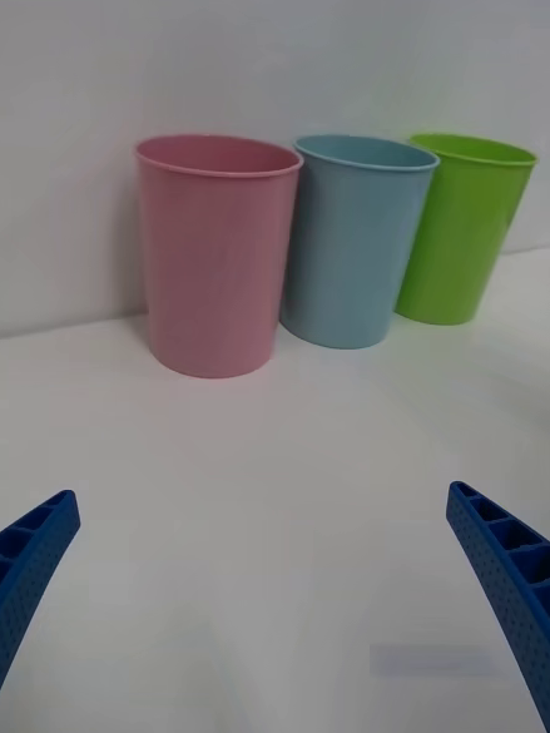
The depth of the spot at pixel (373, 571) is 367 mm.
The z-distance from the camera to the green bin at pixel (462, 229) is 619 mm.
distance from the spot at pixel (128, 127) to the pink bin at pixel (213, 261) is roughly 186 mm
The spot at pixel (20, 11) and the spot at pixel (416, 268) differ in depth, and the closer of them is the spot at pixel (20, 11).
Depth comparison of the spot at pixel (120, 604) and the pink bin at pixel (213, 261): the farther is the pink bin at pixel (213, 261).
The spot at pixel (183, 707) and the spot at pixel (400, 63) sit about 690 mm from each other.
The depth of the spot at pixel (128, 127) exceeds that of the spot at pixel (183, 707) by 230 mm.
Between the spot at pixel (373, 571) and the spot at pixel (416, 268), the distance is 427 mm.
